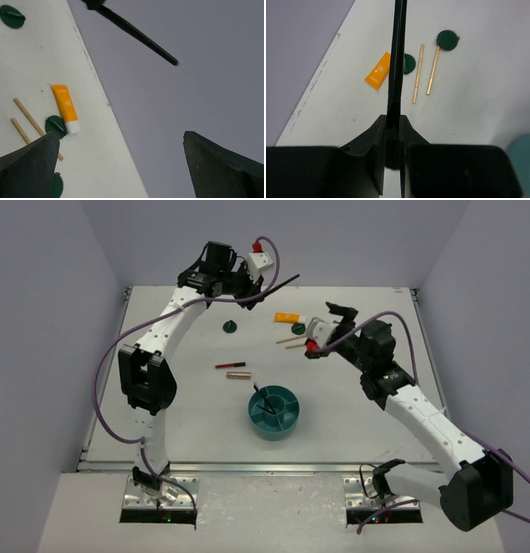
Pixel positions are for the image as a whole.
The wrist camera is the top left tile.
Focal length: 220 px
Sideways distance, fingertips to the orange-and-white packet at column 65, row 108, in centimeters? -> 12.4 cm left
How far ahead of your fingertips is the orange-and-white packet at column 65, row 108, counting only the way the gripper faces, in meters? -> 0.235 m
